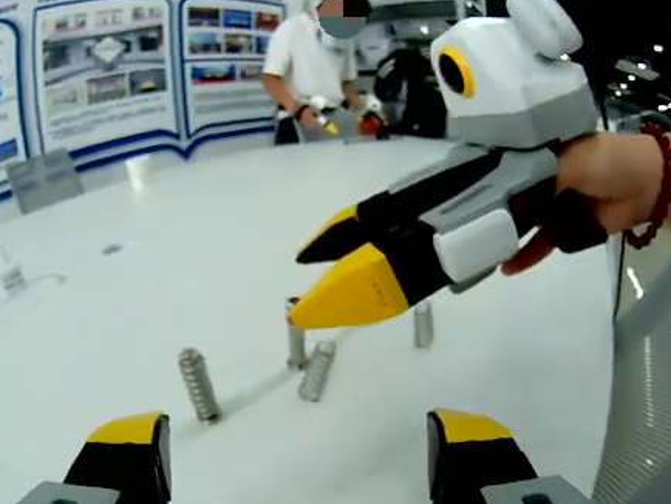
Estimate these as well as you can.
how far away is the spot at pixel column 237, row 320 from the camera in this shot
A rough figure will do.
Approx. 28 cm

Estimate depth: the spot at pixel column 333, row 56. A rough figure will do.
Approx. 140 cm

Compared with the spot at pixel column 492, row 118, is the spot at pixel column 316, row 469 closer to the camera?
Nope

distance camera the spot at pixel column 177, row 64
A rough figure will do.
Approx. 180 cm

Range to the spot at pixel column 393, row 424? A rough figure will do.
Approx. 19 cm

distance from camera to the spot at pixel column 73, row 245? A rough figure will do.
Approx. 44 cm

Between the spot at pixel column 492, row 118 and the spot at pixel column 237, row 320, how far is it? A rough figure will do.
Approx. 25 cm

